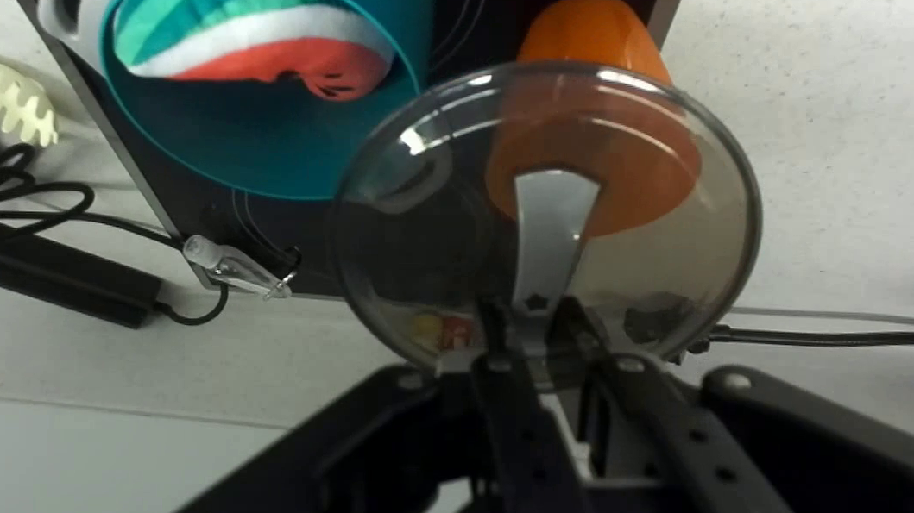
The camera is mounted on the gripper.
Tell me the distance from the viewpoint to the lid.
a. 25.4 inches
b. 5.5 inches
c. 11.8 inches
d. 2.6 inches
b.
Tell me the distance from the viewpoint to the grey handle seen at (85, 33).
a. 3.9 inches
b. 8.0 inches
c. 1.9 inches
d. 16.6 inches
b.
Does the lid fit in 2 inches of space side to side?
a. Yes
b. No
b.
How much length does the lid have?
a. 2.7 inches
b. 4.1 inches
b.
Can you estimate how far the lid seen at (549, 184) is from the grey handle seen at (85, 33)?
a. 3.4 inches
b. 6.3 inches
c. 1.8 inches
b.
